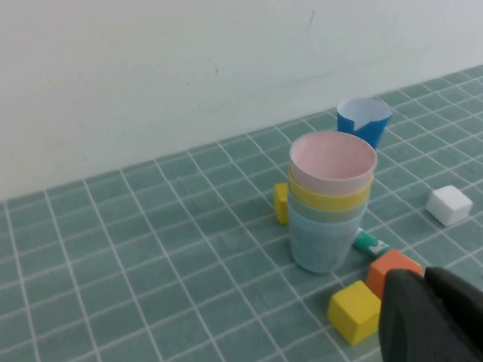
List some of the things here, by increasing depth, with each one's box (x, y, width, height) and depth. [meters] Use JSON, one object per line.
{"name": "yellow block", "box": [328, 281, 53, 64], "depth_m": 0.405}
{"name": "yellow cup", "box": [288, 170, 86, 41], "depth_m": 0.408}
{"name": "light blue cup", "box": [288, 205, 77, 68], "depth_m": 0.448}
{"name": "orange block", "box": [366, 249, 57, 50], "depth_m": 0.451}
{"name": "pink cup", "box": [290, 131, 87, 64], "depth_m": 0.455}
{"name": "green marker", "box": [354, 228, 36, 31], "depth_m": 0.495}
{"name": "blue cup", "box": [337, 99, 55, 50], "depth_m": 0.500}
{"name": "white block", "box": [426, 186, 46, 40], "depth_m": 0.522}
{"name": "yellow block", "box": [274, 183, 14, 41], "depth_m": 0.539}

